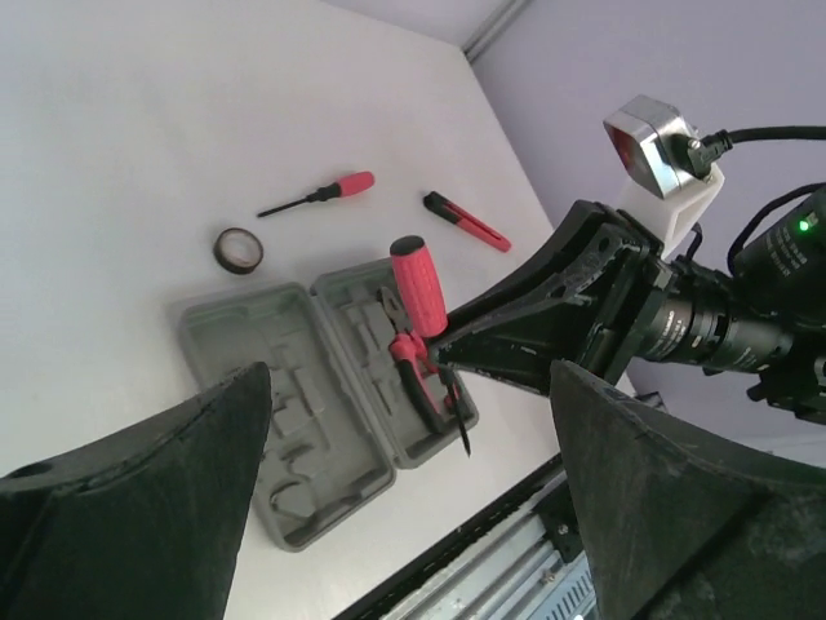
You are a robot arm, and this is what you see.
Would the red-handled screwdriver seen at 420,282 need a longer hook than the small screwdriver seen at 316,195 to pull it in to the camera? No
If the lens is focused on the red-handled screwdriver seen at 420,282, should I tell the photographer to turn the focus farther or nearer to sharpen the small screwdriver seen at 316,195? Farther
